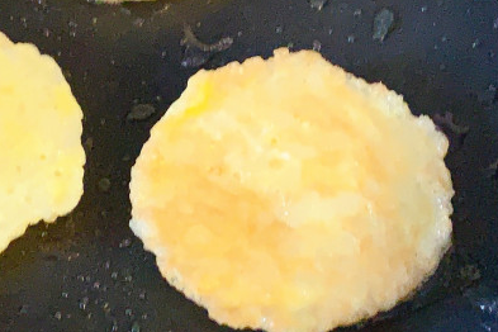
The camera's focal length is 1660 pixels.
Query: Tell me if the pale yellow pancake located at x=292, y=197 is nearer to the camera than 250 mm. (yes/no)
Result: no
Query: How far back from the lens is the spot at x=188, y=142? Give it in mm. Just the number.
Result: 349
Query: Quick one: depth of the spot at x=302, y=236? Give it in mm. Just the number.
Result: 341
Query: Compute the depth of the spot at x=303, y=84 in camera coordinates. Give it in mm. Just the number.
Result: 356
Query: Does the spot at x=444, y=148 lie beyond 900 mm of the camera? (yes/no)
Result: no
